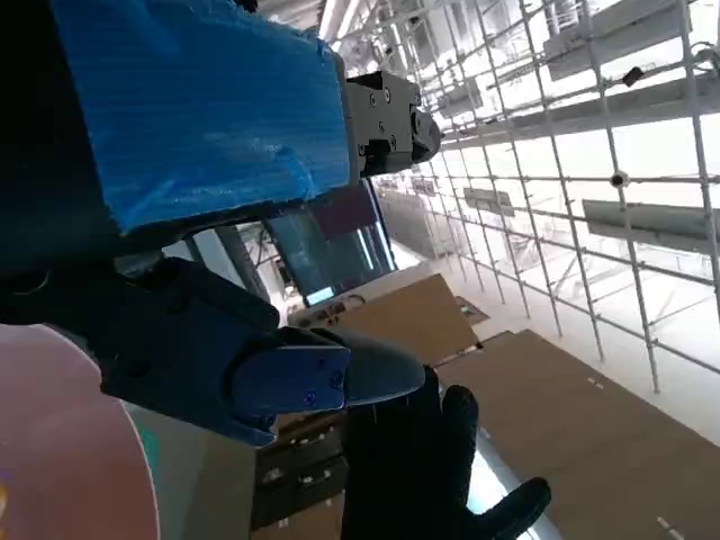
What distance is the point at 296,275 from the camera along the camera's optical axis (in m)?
1.481

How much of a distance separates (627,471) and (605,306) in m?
1.701

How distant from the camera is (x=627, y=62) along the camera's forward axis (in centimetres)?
241.5

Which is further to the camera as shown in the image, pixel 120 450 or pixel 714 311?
pixel 714 311

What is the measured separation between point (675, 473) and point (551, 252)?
222.7 centimetres

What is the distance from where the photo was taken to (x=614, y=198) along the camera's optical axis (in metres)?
3.007

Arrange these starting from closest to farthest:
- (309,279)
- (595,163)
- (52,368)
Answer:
(52,368)
(309,279)
(595,163)

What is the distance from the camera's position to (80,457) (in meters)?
0.293

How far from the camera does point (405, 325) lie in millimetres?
3562

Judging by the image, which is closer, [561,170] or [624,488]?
[624,488]

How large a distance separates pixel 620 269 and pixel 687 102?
54.53 inches

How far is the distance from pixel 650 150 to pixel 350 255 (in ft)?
7.129

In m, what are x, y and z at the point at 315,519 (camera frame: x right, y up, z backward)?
(-0.234, -1.338, -2.380)

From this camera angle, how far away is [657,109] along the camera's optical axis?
2.356 meters

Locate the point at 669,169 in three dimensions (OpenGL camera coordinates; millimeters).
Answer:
(1766, 588, -2477)

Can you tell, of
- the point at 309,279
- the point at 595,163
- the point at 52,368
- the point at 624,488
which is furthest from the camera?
the point at 595,163

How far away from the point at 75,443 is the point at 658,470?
8.303 ft

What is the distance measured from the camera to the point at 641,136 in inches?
101.09

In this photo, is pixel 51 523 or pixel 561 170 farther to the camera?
pixel 561 170

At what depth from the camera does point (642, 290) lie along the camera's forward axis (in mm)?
3112

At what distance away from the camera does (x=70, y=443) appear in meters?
0.290

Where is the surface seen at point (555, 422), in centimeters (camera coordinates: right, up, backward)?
(113.9, -86.6, -253.9)

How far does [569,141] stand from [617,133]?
460mm
